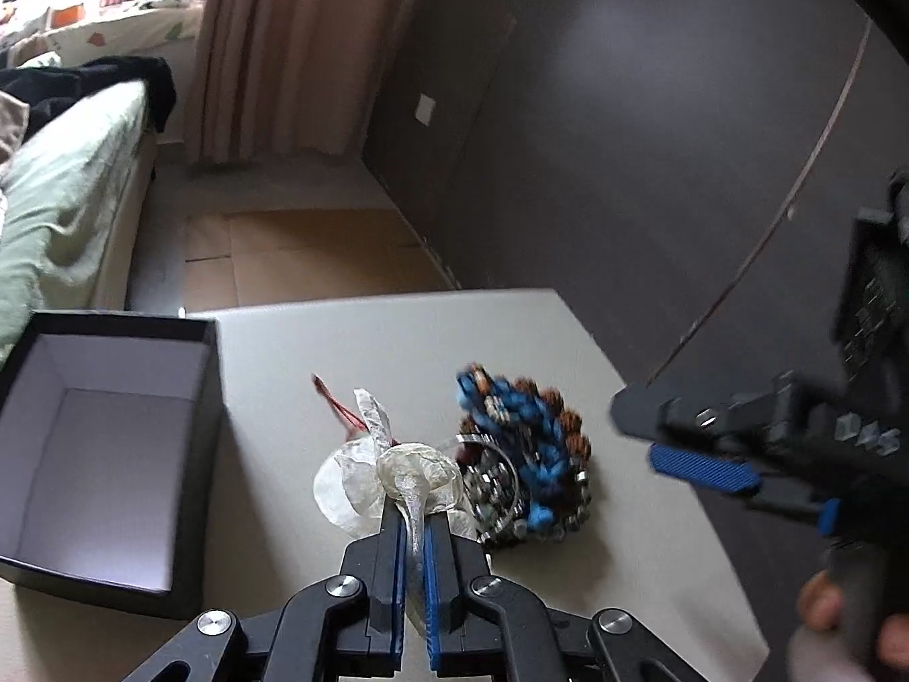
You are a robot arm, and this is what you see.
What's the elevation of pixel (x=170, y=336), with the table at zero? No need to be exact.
approx. 50 mm
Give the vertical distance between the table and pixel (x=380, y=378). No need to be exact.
approx. 0 mm
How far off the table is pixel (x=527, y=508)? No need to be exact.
approx. 27 mm
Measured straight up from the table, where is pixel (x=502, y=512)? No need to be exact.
approx. 24 mm
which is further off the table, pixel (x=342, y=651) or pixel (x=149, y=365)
pixel (x=342, y=651)
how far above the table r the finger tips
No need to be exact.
approx. 62 mm
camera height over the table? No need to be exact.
approx. 182 mm
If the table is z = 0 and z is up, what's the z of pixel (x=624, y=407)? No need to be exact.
approx. 96 mm
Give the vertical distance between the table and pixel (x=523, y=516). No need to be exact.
approx. 24 mm
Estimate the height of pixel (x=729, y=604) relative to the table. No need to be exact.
approx. 0 mm
